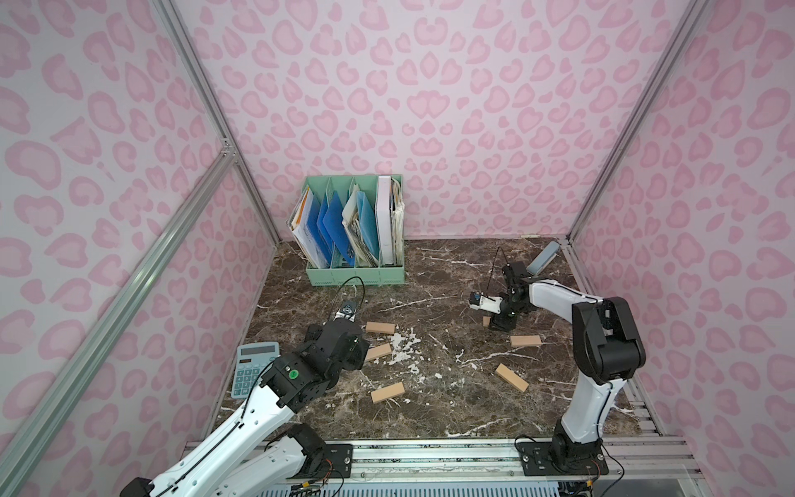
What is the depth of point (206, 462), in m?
0.419
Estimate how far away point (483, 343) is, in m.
0.949
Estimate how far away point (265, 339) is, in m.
0.969
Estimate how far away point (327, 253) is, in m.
1.067
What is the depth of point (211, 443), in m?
0.434
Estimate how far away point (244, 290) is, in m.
1.065
